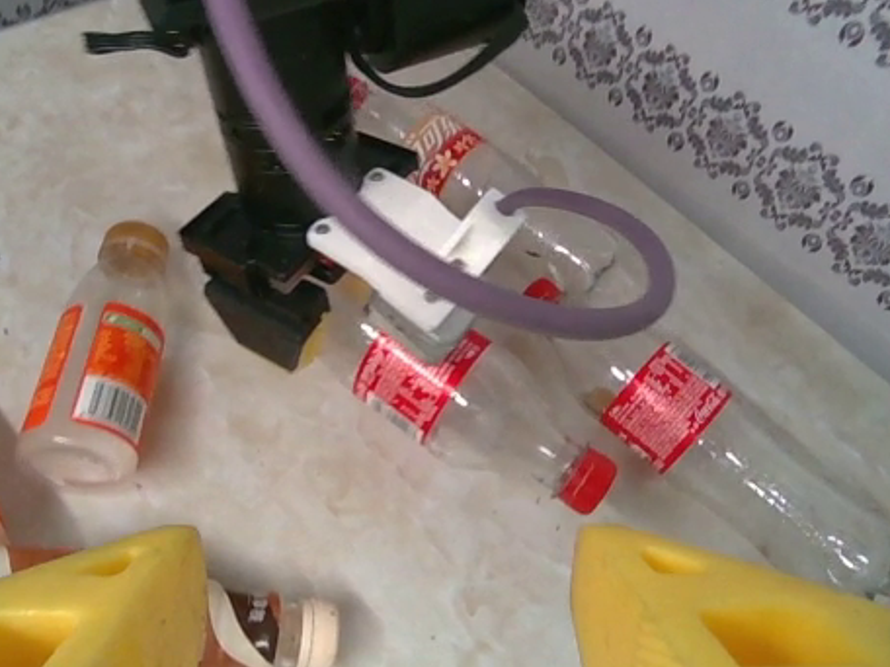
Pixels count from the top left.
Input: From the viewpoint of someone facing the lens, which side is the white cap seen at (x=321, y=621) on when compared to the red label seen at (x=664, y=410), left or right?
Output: right
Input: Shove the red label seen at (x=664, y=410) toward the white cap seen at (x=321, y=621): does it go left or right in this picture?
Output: left
